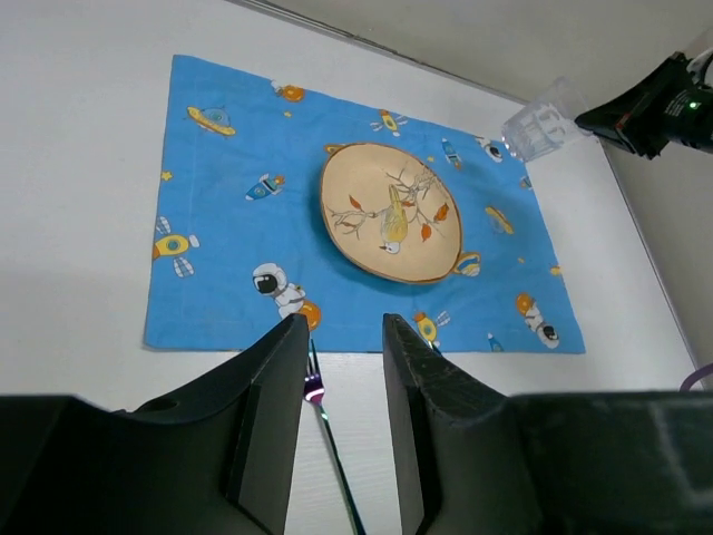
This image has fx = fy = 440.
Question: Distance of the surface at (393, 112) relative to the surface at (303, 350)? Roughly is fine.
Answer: Estimated: 57 centimetres.

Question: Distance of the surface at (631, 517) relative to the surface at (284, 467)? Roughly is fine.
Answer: Estimated: 10 centimetres.

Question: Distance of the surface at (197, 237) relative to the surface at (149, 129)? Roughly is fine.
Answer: Estimated: 13 centimetres.

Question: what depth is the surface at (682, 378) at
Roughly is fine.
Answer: 69 centimetres from the camera.

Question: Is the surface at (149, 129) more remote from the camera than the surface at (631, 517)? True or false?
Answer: True.

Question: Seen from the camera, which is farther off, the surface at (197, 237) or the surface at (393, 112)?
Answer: The surface at (393, 112).

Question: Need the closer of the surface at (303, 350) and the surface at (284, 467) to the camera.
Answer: Pretty sure it's the surface at (284, 467).

